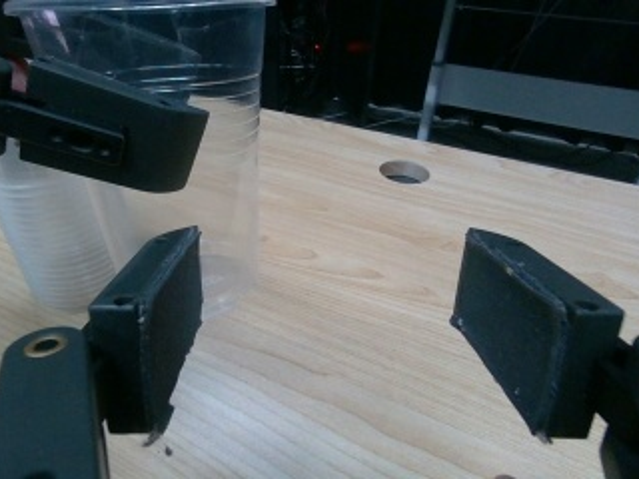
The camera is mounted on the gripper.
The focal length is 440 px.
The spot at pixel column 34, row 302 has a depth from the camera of 10.5 in.
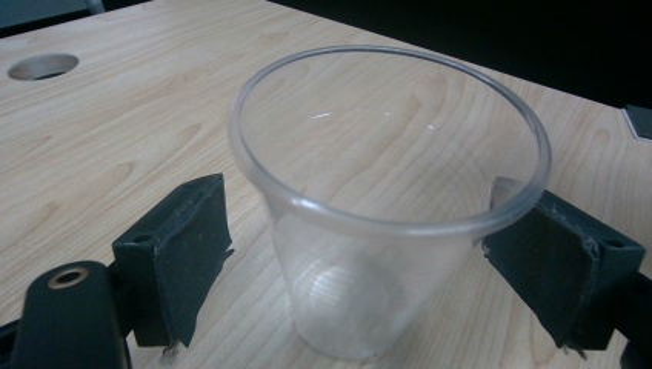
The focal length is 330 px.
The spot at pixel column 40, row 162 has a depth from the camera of 7.7 in.
